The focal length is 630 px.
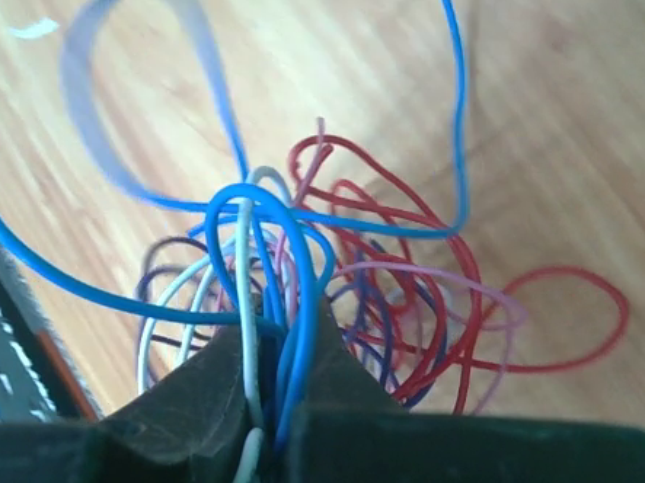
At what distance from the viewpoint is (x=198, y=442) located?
66 millimetres

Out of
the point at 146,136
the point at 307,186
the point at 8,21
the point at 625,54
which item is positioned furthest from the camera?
the point at 8,21

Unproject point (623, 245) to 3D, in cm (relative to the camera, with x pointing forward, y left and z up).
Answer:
(14.0, -6.7, -0.1)

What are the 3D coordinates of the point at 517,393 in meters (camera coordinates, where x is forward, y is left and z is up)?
(0.166, -0.051, -0.040)

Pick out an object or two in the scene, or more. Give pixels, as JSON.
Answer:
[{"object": "cables", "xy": [374, 277]}]

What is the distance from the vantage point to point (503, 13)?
0.459ft

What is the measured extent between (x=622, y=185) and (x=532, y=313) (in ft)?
0.126

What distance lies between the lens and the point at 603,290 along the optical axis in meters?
0.145

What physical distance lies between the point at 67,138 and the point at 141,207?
48 millimetres

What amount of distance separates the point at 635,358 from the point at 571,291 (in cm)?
2.0

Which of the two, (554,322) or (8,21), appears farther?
(8,21)

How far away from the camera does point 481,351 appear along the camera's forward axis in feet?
0.551

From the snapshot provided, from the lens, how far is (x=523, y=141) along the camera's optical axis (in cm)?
14.6

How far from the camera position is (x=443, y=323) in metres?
0.162

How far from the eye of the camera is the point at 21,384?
337 mm

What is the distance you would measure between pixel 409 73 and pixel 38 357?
266mm

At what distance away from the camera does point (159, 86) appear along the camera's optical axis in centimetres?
21.0

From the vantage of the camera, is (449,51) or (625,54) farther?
(449,51)
